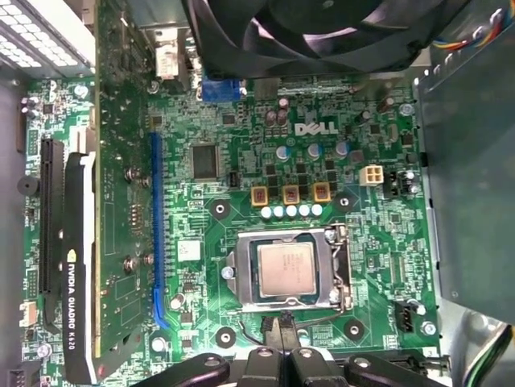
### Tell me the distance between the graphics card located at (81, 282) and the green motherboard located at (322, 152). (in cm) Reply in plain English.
They're about 14.4 cm apart.

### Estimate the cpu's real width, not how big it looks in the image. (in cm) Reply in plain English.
roughly 3.2 cm

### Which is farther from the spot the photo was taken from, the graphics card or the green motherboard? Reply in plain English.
The green motherboard is deeper.

